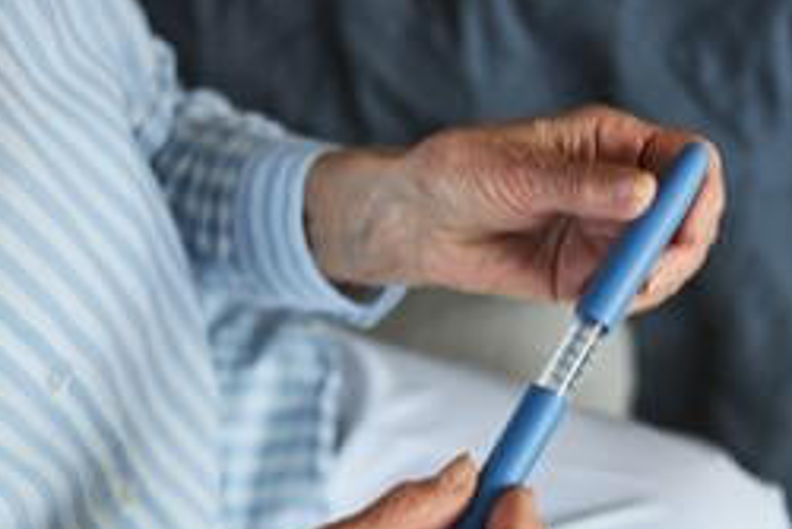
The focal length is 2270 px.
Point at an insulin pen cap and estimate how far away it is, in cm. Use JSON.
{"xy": [644, 239], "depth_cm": 68.7}
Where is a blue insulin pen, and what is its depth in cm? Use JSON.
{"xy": [568, 362], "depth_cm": 67.7}
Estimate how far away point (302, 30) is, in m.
0.946
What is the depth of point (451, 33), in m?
0.933
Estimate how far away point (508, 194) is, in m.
0.730
